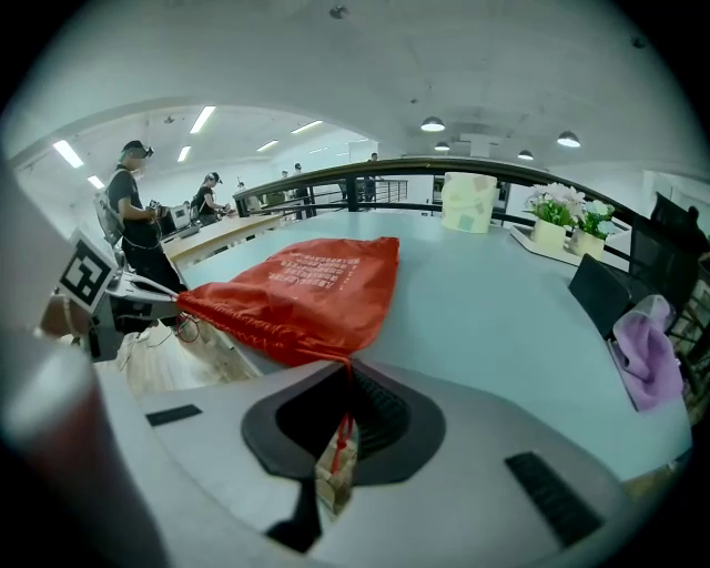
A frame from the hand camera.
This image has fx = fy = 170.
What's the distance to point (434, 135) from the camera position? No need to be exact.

4121 millimeters

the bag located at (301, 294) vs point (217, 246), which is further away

Point (217, 246)

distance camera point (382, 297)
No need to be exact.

197 millimeters

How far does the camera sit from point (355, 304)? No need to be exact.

183 millimeters

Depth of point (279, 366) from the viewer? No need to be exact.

142 millimeters

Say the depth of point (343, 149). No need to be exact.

4352 millimeters

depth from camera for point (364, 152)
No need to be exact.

4267 millimeters

